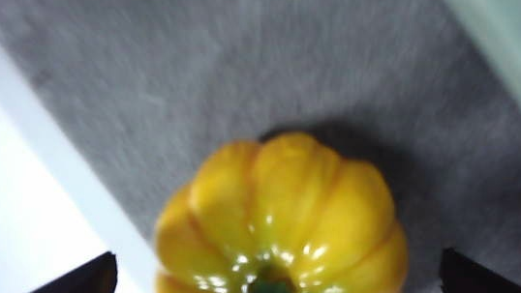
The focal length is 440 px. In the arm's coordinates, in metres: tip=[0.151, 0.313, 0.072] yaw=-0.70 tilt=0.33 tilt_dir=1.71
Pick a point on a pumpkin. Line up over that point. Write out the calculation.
Pumpkin: at (286, 263)
Going straight down, the gripper lands at: (281, 264)
Error right in the image ≈ 0.002 m
Error up in the image ≈ 0.003 m
Image right, in the arm's axes = (cos(yaw), sin(yaw)) = (cos(-0.70), sin(-0.70)) = (0.765, -0.644)
Image up, in the arm's axes = (-sin(yaw), cos(yaw)) = (0.644, 0.765)
Move = error right × image right + error up × image up = 0.002 × (0.765, -0.644) + 0.003 × (0.644, 0.765) = (0.003, 0.001) m
New position = tip + move = (0.151, 0.313) + (0.003, 0.001) = (0.154, 0.314) m
Distance to move = √(0.003² + 0.001²) = 0.003 m
Already lined up (within 0.02 m)? 0.003 < 0.02, so yes
